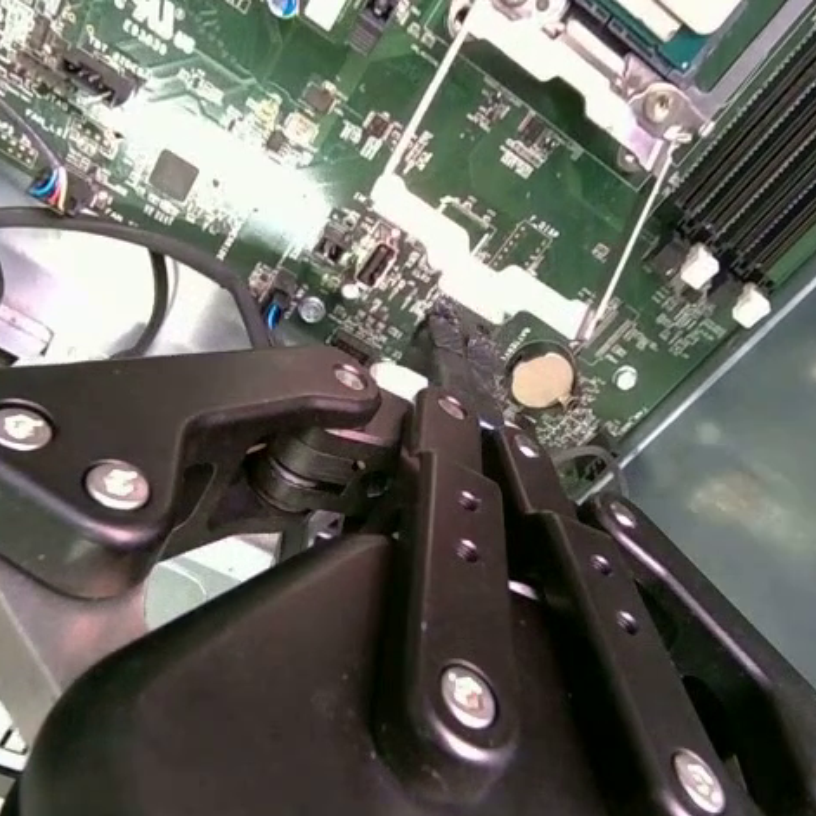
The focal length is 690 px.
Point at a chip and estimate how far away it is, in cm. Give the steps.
Pixel: (172, 177)
Edge pixels: (154, 166), (193, 186)
Size in the image = sqrt((193 - 154)**2 + (186 - 166)**2) = 44 px
Actual size ~ 1.1 cm
Depth = focal length * actual size / size in the image = 690 * 1.1 / 44 = 17.3 cm
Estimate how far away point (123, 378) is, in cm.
8.6
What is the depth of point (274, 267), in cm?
20.1
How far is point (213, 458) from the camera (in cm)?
9.5
